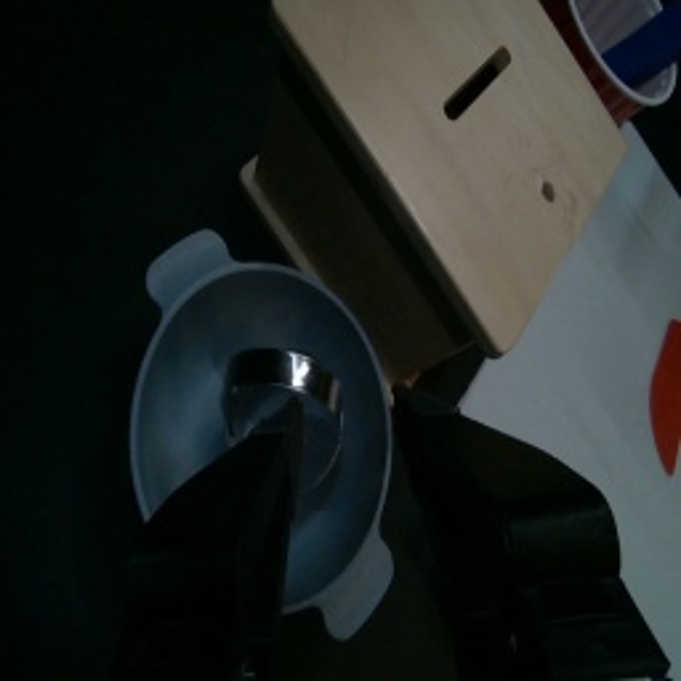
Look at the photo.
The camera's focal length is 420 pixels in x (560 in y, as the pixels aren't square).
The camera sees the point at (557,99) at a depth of 20.2 cm.
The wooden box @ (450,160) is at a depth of 17.2 cm.
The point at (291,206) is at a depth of 22.0 cm.
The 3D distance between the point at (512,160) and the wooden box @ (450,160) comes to 3.3 cm.
